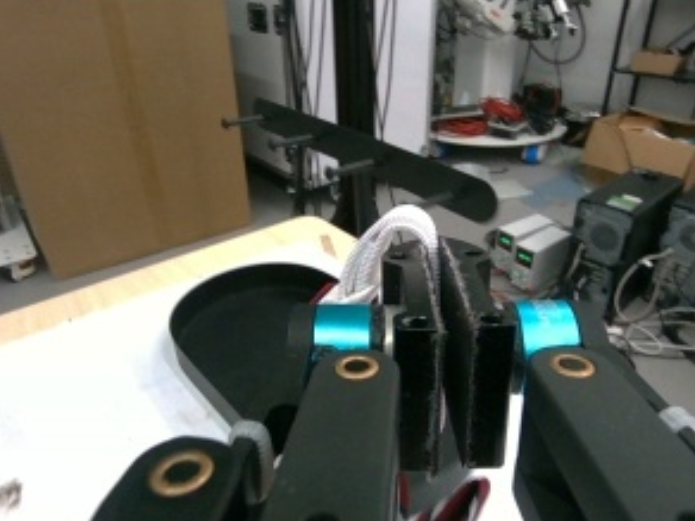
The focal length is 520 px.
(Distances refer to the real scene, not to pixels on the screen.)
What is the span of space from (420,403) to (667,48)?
129.47 inches

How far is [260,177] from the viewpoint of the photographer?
2579 millimetres

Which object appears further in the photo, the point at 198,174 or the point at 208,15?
the point at 198,174

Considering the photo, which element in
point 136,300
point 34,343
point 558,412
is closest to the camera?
point 558,412

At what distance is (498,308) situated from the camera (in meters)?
0.083

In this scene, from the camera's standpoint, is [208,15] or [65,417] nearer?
[65,417]

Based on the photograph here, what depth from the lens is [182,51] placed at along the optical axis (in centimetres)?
176.2

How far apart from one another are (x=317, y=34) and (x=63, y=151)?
2.949 feet

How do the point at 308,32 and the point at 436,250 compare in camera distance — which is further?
the point at 308,32

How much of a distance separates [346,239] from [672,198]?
1302 mm

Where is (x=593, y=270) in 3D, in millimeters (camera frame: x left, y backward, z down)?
(-739, -1505, 29)

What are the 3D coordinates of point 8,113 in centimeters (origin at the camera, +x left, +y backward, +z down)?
(98.8, -156.8, -43.1)

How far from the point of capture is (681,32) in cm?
265.7

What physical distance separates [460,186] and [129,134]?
5.671 ft

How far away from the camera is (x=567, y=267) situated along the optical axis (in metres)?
1.577

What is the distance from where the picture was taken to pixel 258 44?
2.157 m

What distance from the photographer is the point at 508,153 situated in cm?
292.7

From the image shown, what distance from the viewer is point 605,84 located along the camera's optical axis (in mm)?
2939

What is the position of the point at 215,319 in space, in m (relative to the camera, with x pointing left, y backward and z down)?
(0.122, -0.491, 0.056)

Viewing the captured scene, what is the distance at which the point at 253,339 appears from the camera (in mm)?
465

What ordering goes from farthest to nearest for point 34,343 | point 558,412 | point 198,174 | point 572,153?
point 572,153, point 198,174, point 34,343, point 558,412

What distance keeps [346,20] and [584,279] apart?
1.013 m

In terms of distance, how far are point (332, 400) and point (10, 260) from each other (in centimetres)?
202.8
